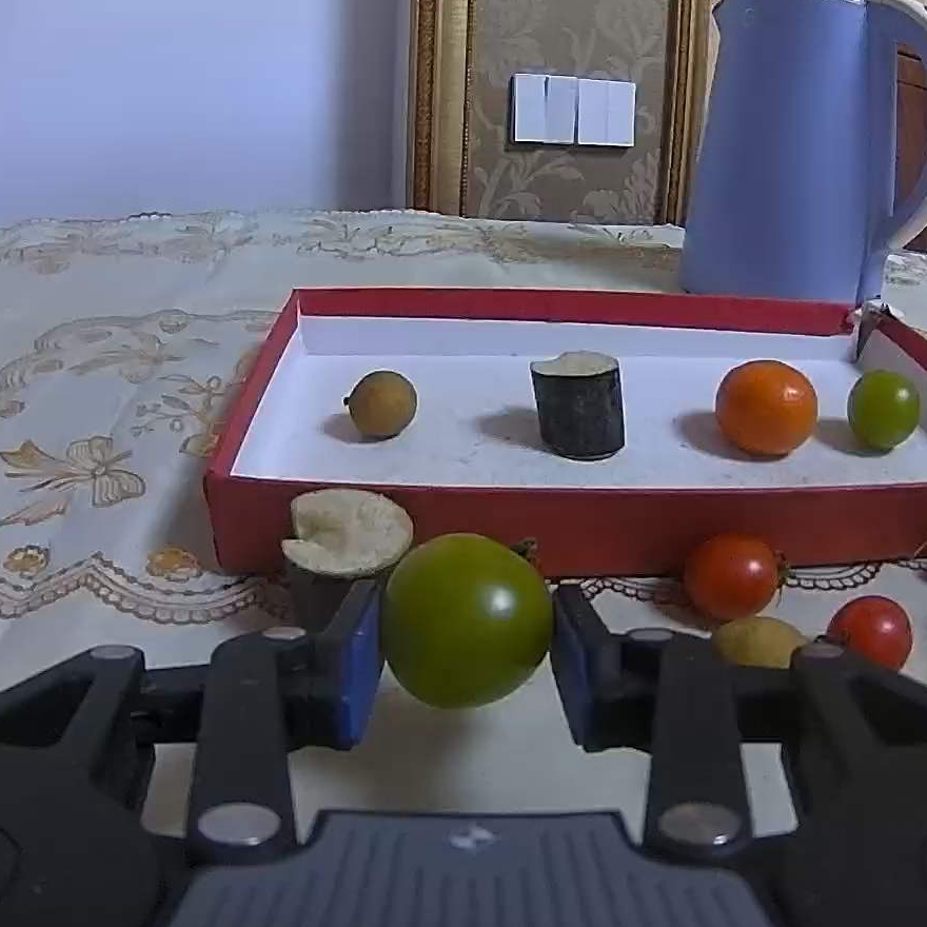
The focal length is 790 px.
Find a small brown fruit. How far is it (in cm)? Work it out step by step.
Position in the image: (383, 403)
Edge pixels: (350, 421), (415, 388)
Size in pixels = sqrt((415 - 350)**2 + (421 - 388)**2) = 73 px
Physical size ~ 2.8 cm
Depth = focal length * physical size / size in pixels = 790 * 2.8 / 73 = 30.3 cm
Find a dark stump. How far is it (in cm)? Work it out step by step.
Position in the image: (578, 407)
Edge pixels: (573, 352), (583, 460)
Size in pixels = sqrt((583 - 573)**2 + (460 - 352)**2) = 108 px
Physical size ~ 4.2 cm
Depth = focal length * physical size / size in pixels = 790 * 4.2 / 108 = 30.7 cm
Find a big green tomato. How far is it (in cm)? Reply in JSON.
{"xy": [468, 623], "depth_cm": 13.1}
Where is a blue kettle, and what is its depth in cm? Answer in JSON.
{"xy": [810, 143], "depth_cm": 44.2}
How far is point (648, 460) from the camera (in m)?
0.302
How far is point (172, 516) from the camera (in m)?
0.249
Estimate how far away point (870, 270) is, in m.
0.472
